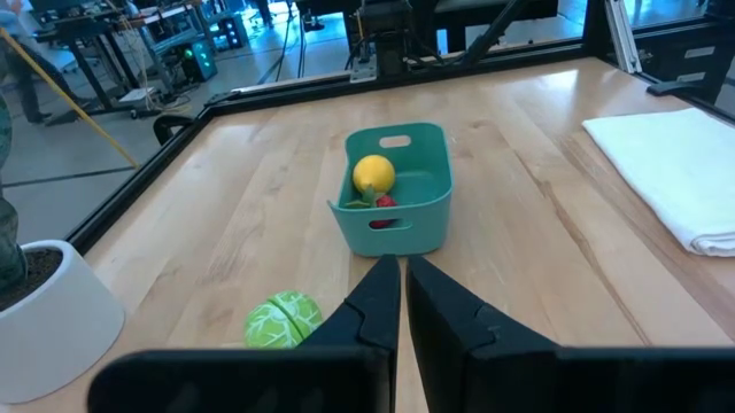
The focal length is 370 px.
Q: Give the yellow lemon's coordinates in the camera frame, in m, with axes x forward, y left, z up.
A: (0.375, -0.003, 0.038)
